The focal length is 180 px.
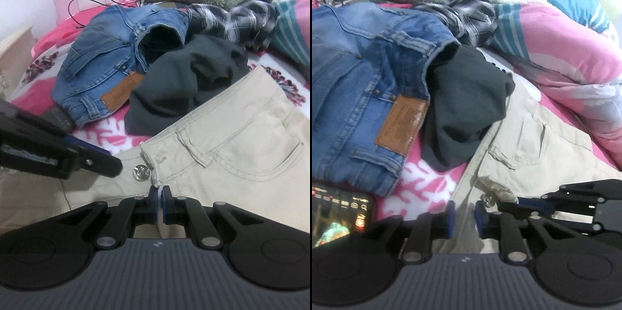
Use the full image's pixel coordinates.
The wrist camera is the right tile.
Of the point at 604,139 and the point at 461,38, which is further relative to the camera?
the point at 604,139

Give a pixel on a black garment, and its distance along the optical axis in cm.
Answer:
[468, 107], 17.5 cm

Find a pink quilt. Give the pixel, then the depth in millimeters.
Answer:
(583, 83), 369 millimeters

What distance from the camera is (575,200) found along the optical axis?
0.14m

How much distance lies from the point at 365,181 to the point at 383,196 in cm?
2.1

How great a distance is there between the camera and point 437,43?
0.15 m

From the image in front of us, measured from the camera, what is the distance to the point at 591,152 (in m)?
0.34

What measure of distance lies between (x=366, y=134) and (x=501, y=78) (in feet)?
0.51

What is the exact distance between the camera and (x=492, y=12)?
28.5 centimetres

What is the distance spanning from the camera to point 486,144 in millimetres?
210

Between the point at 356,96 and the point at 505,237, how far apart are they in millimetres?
190

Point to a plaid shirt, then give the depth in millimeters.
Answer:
(468,21), 250 millimeters

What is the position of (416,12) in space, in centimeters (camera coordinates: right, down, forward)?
(-6.1, -17.6, 16.3)

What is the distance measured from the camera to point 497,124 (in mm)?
222

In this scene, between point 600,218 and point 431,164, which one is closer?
point 600,218

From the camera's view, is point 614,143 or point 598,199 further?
point 614,143

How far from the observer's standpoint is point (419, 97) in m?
0.18

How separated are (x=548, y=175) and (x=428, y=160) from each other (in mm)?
181

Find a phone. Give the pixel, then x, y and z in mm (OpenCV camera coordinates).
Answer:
[332, 219], at (-110, 51, 109)

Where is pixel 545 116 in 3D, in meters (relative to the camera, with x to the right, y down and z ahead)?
(0.145, -0.073, 0.307)

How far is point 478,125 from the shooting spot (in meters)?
0.18
